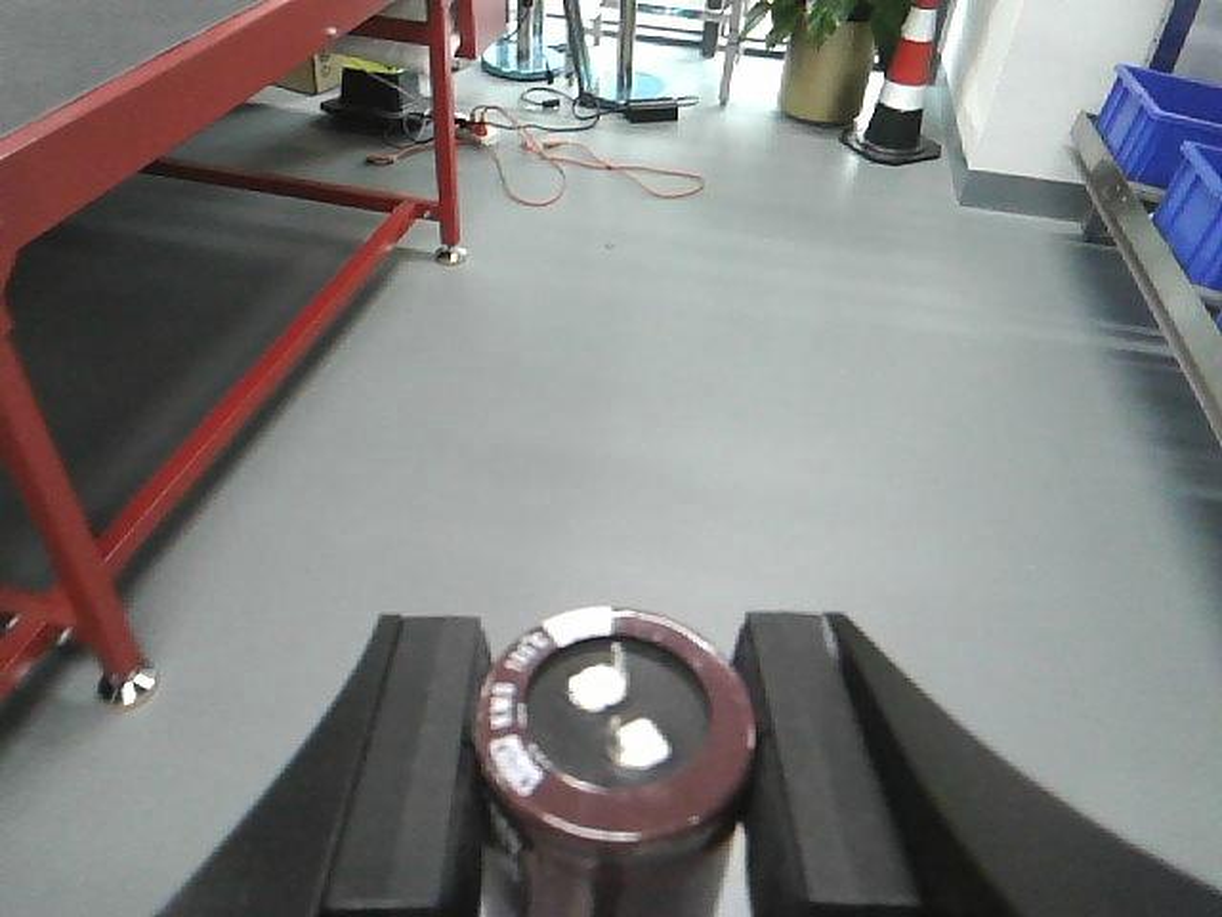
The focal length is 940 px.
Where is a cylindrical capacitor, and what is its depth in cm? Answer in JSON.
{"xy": [613, 721], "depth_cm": 10.3}
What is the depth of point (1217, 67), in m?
2.35
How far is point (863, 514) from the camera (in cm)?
173.3
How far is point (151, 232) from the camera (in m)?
2.33
